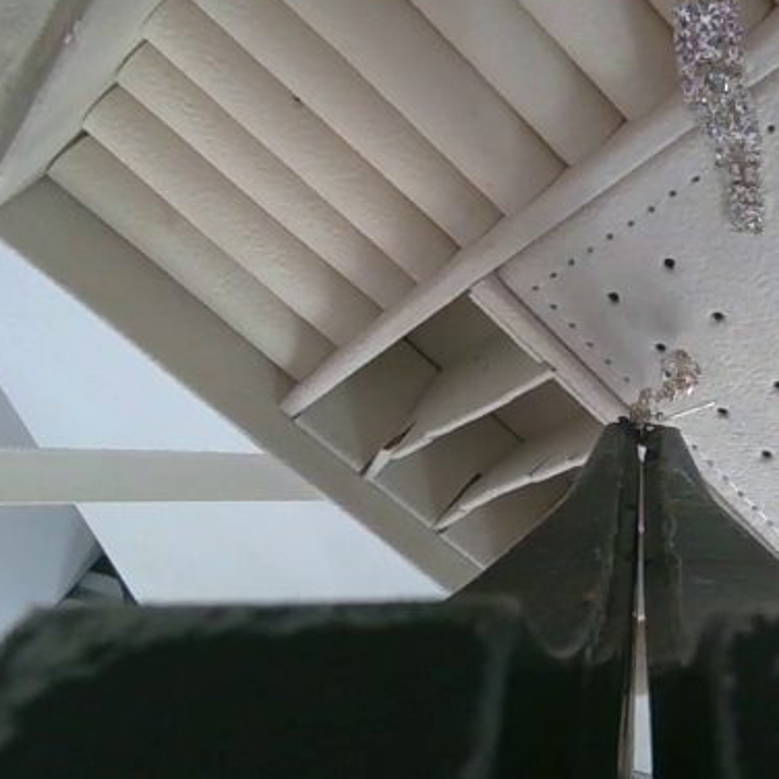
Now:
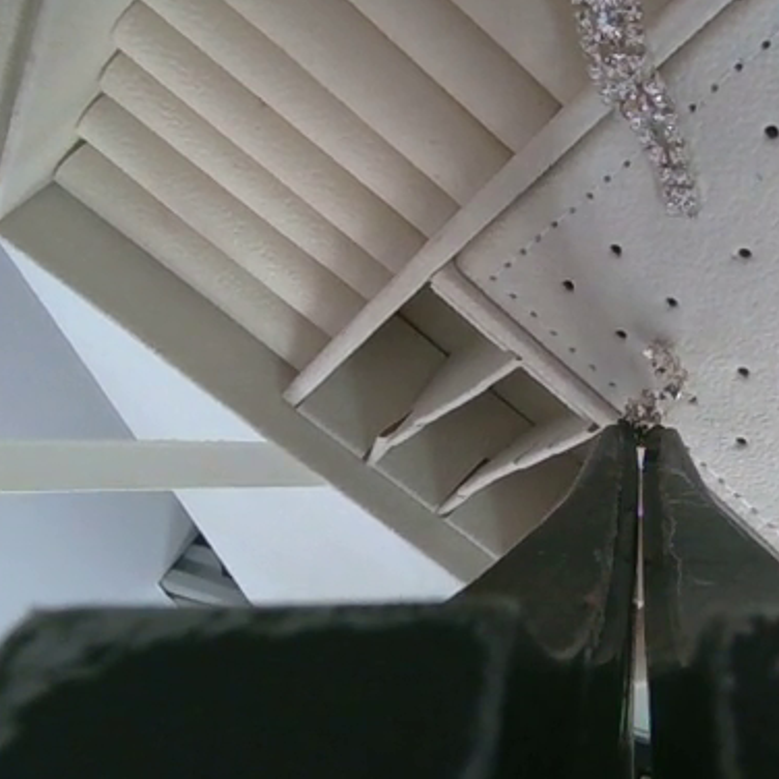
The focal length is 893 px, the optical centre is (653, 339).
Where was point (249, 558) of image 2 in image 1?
[151, 578]
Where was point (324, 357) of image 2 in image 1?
[333, 366]
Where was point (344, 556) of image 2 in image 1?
[262, 575]
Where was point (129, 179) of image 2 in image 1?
[133, 176]
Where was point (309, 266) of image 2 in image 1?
[324, 273]
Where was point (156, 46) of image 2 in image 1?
[191, 40]
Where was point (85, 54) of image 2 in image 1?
[116, 44]
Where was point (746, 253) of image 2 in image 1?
out of view
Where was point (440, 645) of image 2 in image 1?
on the gripper
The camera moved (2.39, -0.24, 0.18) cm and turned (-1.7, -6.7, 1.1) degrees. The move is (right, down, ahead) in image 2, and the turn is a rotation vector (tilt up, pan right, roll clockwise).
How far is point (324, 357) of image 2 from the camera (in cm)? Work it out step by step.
In image 1: (333, 366)
Lens distortion: small
Without the rotation = (333, 366) rotated by (1.7, 6.7, -1.1) degrees = (447, 344)
Disparity in x = 447 - 324 = 123 px
Pixels from centre = 447 - 653 = -206 px
Depth = (focal length * move right - pixels from centre * move ahead) / disparity = (893 * 2.39 - (-206) * 0.18) / 123 = (2134.27 - (-37.08)) / 123 = 2171.35 / 123 = 17.7 cm
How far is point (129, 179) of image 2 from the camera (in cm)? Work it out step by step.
In image 1: (133, 176)
Lens distortion: small
Without the rotation = (133, 176) rotated by (1.7, 6.7, -1.1) degrees = (259, 167)
Disparity in x = 259 - 129 = 130 px
Pixels from centre = 259 - 653 = -394 px
Depth = (focal length * move right - pixels from centre * move ahead) / disparity = (893 * 2.39 - (-394) * 0.18) / 130 = (2134.27 - (-70.92)) / 130 = 2205.19 / 130 = 17.0 cm
